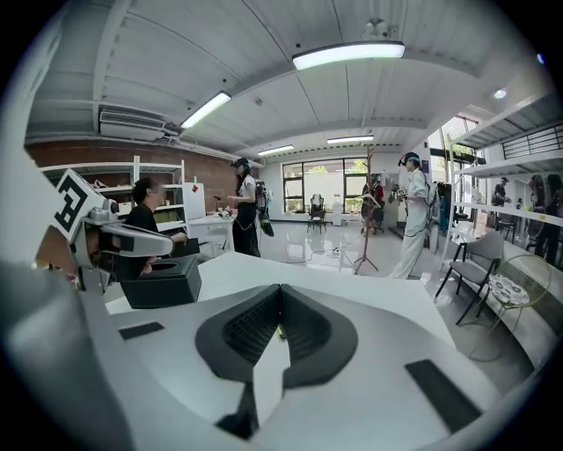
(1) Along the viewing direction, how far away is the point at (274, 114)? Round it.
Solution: Roughly 241 cm.
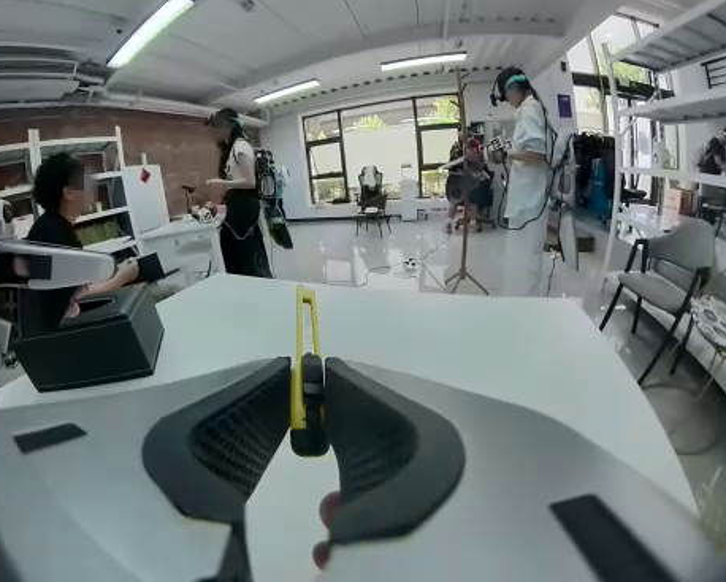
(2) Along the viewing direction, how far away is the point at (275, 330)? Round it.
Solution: Roughly 37 cm.
